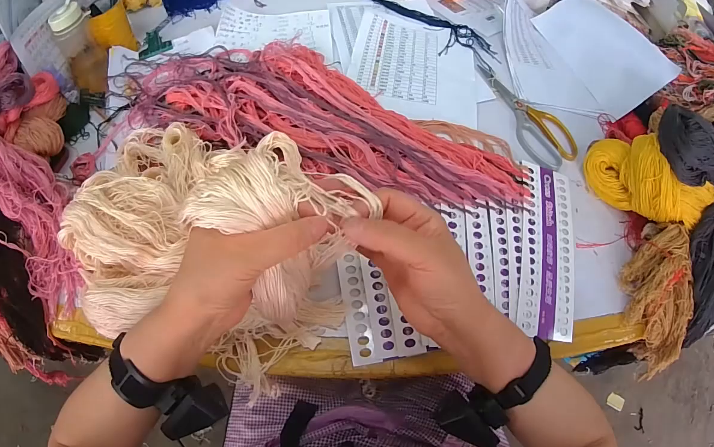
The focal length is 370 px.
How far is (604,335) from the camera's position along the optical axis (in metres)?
0.38

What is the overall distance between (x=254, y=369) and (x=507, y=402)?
239 millimetres

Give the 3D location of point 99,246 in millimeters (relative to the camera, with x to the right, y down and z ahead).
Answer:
(-262, 32, 314)

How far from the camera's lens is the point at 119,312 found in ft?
1.00

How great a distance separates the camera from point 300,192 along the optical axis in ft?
0.84

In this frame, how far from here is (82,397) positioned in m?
0.22

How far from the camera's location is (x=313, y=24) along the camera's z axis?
59.0cm

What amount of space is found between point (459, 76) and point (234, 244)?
47.4 centimetres

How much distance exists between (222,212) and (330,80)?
346 mm

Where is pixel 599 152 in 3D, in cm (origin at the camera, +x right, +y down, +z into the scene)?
(35.2, -8.9, 44.2)

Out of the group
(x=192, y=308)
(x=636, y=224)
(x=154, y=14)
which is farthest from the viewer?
(x=154, y=14)

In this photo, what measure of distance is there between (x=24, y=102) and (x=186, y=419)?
0.47 metres

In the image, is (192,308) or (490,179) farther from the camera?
(490,179)

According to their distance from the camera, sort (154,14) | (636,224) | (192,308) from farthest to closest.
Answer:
(154,14) → (636,224) → (192,308)

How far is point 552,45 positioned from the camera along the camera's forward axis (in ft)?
1.99

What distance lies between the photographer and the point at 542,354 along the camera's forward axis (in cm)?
27.4

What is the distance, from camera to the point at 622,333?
0.38 m

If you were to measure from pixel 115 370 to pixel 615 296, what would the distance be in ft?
1.81

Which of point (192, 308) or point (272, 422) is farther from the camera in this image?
point (272, 422)

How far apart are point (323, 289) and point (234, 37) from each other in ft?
1.50

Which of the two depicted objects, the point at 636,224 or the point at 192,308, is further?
the point at 636,224

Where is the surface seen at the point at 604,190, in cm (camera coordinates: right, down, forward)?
(36.2, -3.5, 45.2)

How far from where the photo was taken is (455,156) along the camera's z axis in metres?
0.45
